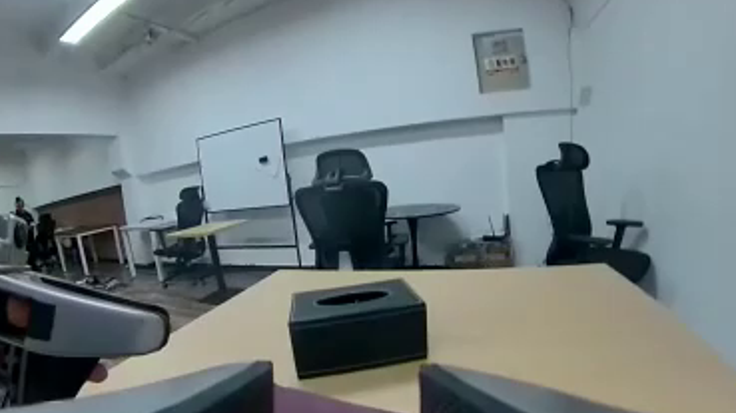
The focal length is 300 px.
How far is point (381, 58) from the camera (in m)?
2.587
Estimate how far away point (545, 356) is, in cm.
38.1
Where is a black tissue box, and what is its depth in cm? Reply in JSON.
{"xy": [358, 324], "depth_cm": 41.3}
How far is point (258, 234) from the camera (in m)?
3.376
